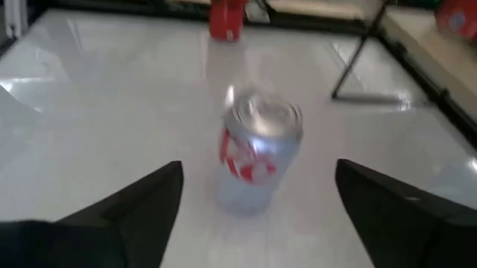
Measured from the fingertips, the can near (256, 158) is 77 mm away.
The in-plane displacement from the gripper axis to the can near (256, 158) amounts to 3 mm right and 27 mm down.
